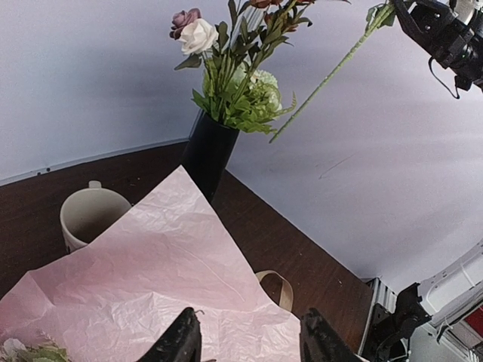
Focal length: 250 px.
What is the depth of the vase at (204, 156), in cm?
47.2
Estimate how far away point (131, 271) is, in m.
0.28
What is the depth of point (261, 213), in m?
0.65
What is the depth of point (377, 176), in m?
0.58
